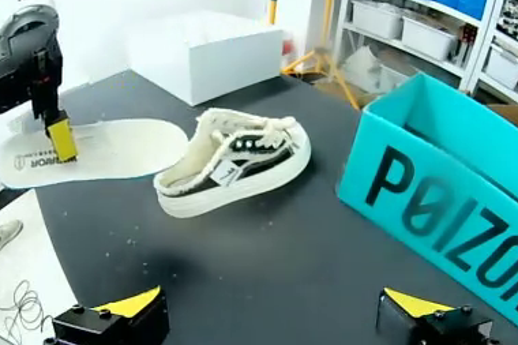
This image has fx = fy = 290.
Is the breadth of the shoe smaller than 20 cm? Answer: Yes
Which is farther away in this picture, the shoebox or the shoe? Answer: The shoe
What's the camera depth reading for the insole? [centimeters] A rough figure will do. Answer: 27 cm
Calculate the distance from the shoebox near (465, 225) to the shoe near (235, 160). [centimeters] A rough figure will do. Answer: 31 cm
